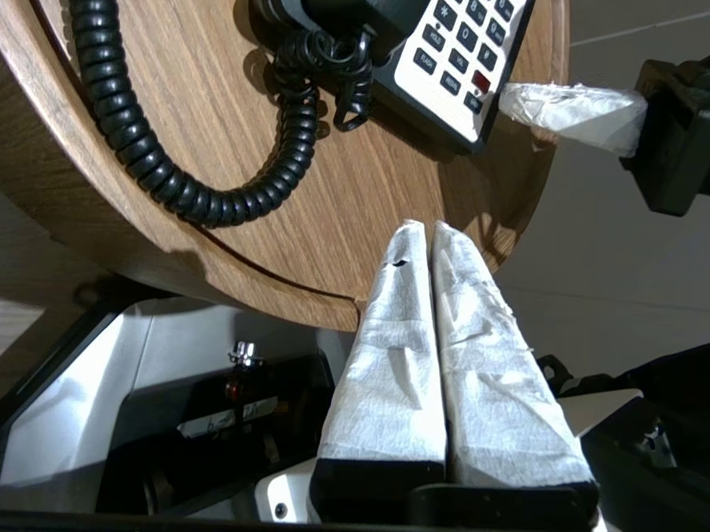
Tell me which of pixel column 19, row 263 and pixel column 525, row 278 sits nearer to the lens. Format: JSON
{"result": "pixel column 19, row 263"}
Depth of pixel column 67, row 41 from the viewer, in cm? Format: JSON
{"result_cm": 18.7}
What's the spatial distance between pixel column 256, row 28 and pixel column 19, row 263, in cm? Format: JSON
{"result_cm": 64.8}
Which of pixel column 241, row 399 and pixel column 256, row 28 is at the front, depth-wise? Format: JSON
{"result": "pixel column 256, row 28"}
Please identify which of pixel column 59, row 482 and pixel column 319, row 367 is nearest the camera. Format: JSON
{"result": "pixel column 59, row 482"}
How far is pixel column 67, row 41 away from pixel column 59, row 482, in cm? Format: JSON
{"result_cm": 53.0}
From pixel column 241, row 399, how far is pixel column 319, row 367, in cm? Format: JSON
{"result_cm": 12.9}
